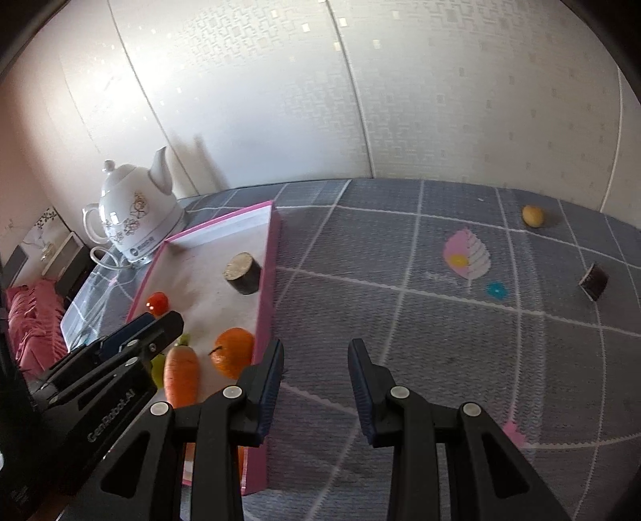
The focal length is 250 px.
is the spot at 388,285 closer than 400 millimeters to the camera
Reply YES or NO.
YES
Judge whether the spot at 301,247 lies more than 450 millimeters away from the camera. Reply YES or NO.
NO
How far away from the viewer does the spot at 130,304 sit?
301 millimeters
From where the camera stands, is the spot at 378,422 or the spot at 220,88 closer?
The spot at 378,422
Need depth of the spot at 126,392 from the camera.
75 millimeters
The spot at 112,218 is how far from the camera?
301 millimeters
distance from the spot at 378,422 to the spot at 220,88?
441 millimeters
